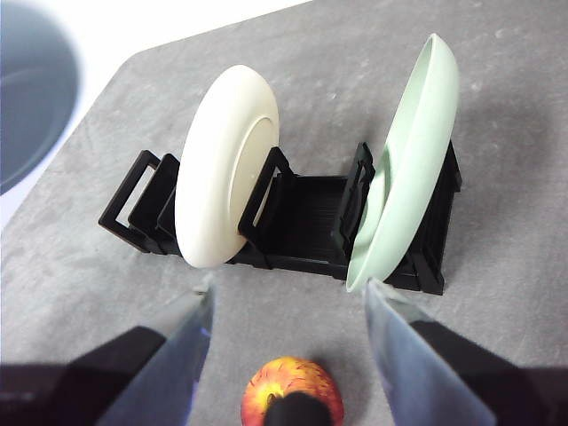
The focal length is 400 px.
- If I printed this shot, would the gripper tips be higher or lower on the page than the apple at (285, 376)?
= higher
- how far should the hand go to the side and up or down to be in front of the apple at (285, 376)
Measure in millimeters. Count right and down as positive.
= (-4, 146)
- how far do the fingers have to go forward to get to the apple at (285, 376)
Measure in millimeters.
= 114
